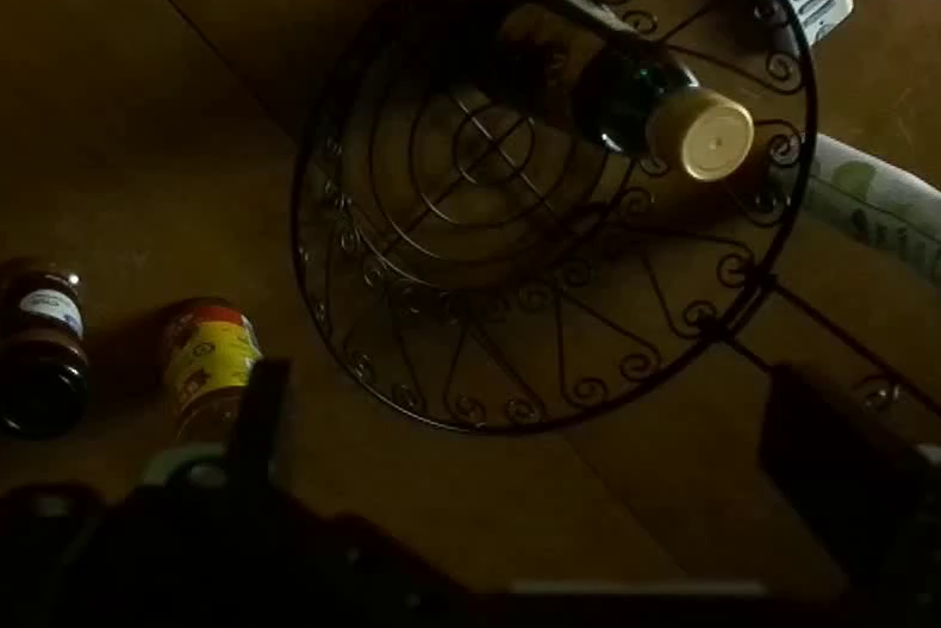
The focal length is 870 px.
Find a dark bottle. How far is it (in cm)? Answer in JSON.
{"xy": [38, 371], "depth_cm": 42.4}
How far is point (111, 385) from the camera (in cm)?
56.9
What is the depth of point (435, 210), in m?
0.569
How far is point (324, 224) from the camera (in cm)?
55.4
